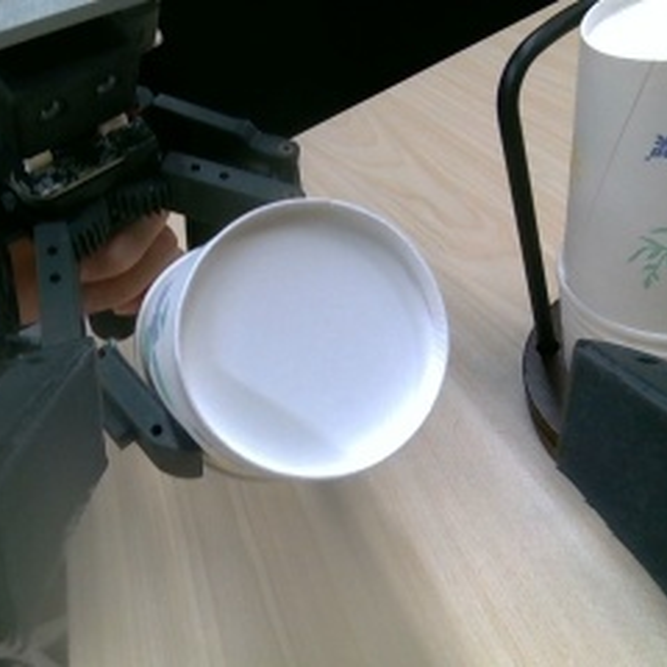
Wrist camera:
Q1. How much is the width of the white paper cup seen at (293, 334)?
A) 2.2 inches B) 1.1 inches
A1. A

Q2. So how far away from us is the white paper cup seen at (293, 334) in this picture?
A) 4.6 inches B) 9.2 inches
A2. A

